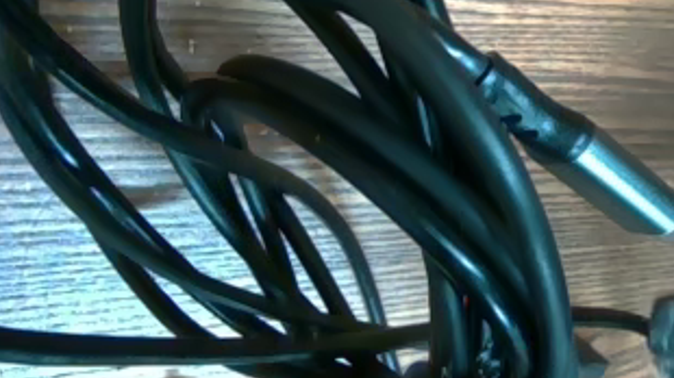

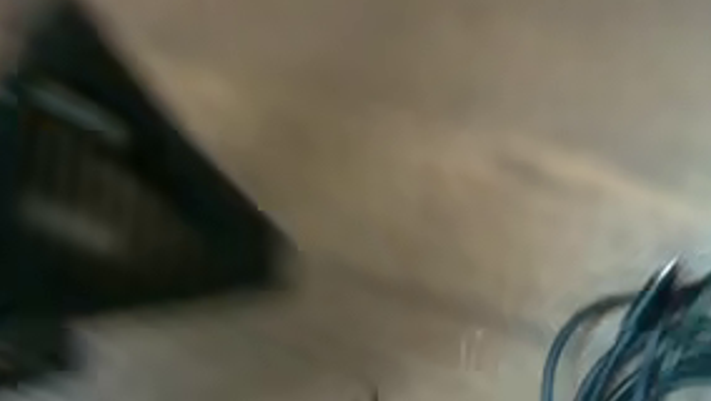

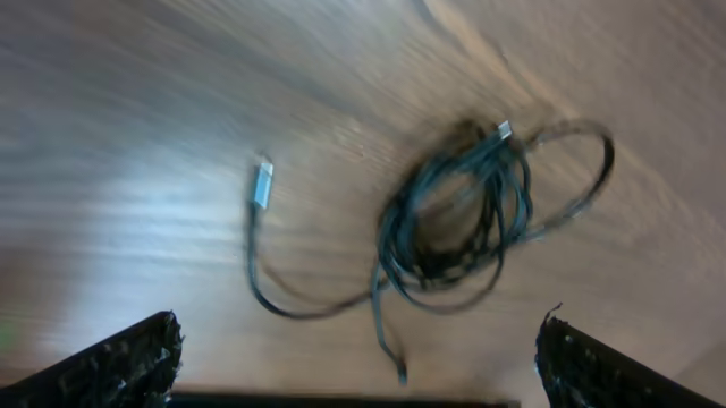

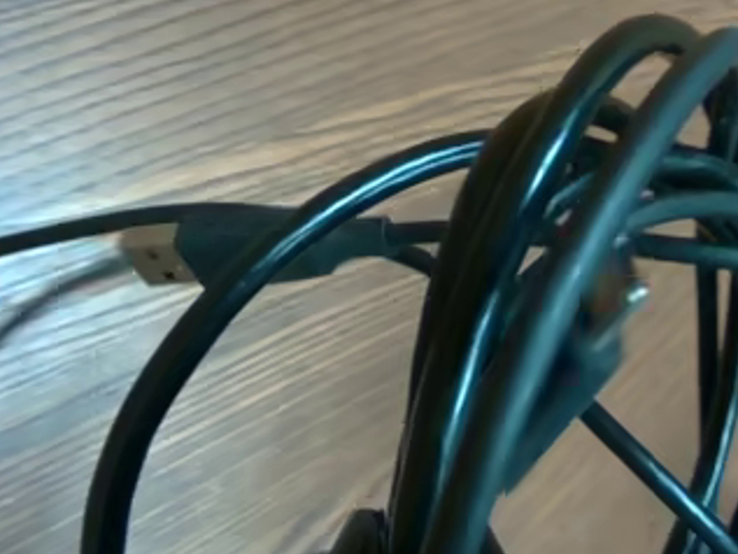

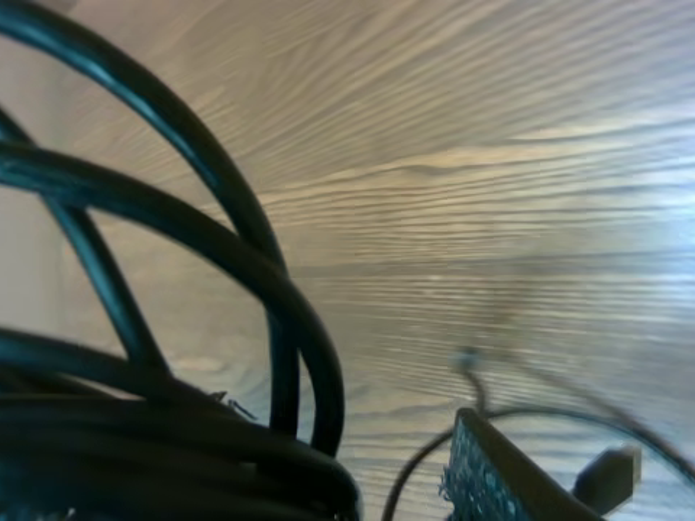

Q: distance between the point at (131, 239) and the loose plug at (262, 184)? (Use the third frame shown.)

The point at (131, 239) and the loose plug at (262, 184) sit about 88 mm from each other.

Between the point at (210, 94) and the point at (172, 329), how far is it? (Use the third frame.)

The straight-line distance between the point at (172, 329) and the point at (210, 94) is 137 mm.

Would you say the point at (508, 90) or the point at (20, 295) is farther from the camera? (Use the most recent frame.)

Checking the point at (508, 90) against the point at (20, 295), the farther from the camera turns out to be the point at (20, 295).

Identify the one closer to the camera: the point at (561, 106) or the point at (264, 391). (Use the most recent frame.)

Of the point at (561, 106) and the point at (264, 391), the camera is closer to the point at (561, 106).

